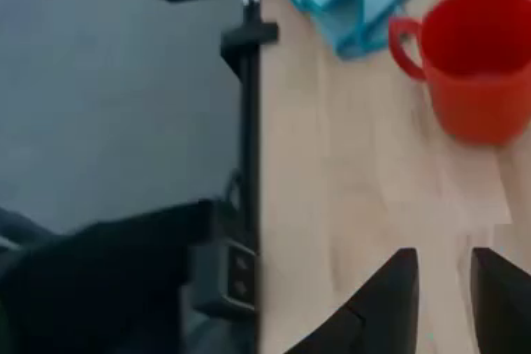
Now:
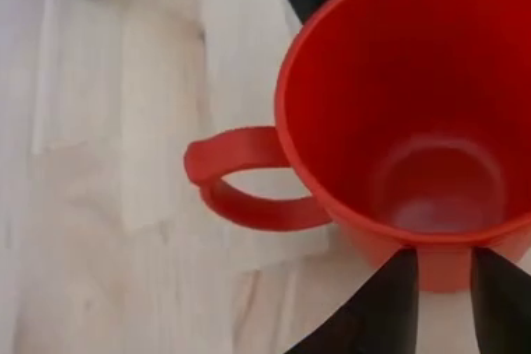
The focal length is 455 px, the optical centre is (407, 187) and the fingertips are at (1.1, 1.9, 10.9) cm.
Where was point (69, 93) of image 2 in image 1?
[342, 124]
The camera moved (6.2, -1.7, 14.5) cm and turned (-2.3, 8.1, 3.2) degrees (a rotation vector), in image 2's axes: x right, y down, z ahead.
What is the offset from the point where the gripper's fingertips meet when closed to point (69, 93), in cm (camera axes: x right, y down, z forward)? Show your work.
Match in image 1: (342, 124)
Lens distortion: small
With the camera's turn undone = (342, 124) rotated by (2.3, -8.1, -3.2) degrees = (270, 109)
Parallax in x = 270 - 69 = 201 px
Pixels from centre = 270 - 407 = -137 px
Depth = (focal length × move right - pixels from centre × move ahead) / parallax = (455 × 6.2 - (-137) × 14.5) / 201 = (2821 - (-1986.5)) / 201 = 4807.5 / 201 = 23.9 cm
Right of the camera ≈ -18.0 cm
Down from the camera ≈ -5.0 cm
From the fingertips = (right, down, depth) - fingertips = (-18.0, -5.0, 23.9) - (1.1, 1.9, 10.9) = (-19.1, -6.9, 13.0) cm
Would the fingertips close on that exact spot? no
